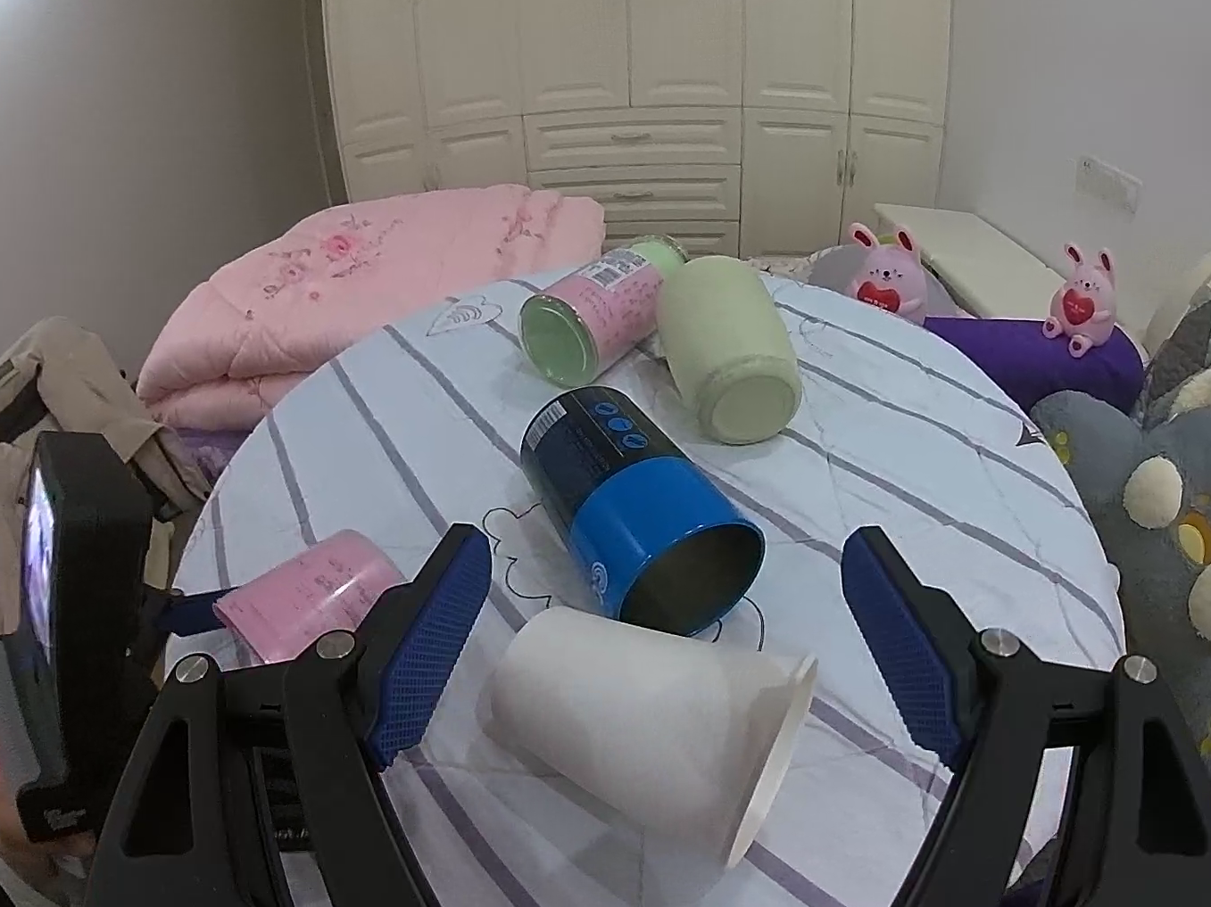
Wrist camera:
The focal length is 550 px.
The width across the blue can near (651, 550) works out to 6 centimetres.
Checking the purple cushion near (1028, 365) against the white paper cup near (681, 731), the one with less depth is the white paper cup.
The blue can near (651, 550) lies at roughly 18 centimetres from the camera.
